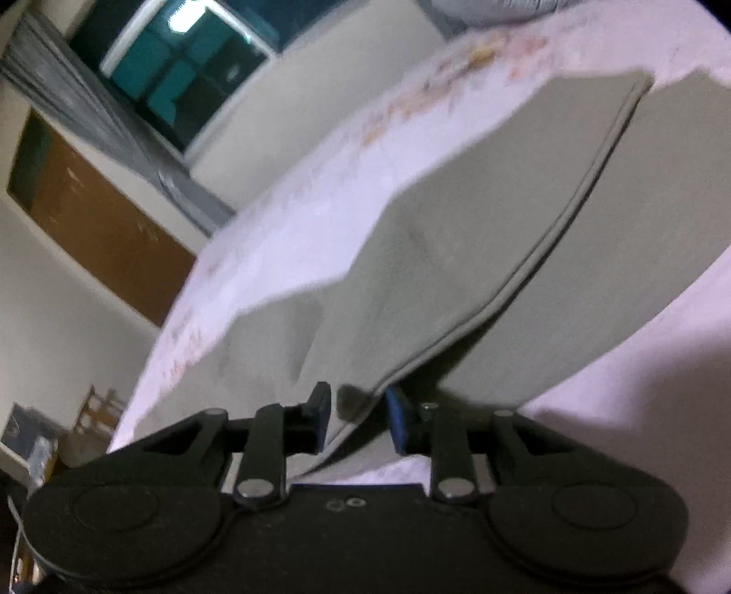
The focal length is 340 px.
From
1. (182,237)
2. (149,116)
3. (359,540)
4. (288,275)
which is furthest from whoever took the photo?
(182,237)

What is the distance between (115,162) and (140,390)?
1.61 meters

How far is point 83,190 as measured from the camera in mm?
1611

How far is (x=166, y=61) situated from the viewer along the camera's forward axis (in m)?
1.28

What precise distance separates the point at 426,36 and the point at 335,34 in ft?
1.50

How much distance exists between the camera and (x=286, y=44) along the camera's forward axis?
1317 millimetres

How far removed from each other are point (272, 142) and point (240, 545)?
1884 millimetres

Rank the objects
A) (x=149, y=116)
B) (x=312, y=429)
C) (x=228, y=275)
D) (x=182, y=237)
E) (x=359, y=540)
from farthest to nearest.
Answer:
(x=182, y=237), (x=149, y=116), (x=228, y=275), (x=312, y=429), (x=359, y=540)

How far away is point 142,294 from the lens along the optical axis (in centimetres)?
219.7

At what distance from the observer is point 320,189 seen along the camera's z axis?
0.67 meters

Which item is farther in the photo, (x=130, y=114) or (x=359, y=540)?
(x=130, y=114)

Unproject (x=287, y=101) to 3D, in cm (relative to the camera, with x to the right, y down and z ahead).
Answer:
(-37.5, -109.2, 147.7)

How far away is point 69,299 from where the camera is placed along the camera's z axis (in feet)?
6.16

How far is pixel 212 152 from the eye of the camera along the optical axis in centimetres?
163.2

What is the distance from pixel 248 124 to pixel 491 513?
1930 millimetres

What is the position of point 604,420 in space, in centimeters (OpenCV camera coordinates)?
(10.8, 4.7, 11.6)

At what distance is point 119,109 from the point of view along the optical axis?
4.298 ft

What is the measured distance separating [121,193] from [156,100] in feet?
2.10

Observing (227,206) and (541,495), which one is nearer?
(541,495)

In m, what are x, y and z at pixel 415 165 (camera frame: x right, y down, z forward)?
(0.072, -0.191, 0.405)

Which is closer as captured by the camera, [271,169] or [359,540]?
[359,540]

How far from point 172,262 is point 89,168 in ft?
3.03

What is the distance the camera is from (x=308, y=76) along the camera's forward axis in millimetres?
1395
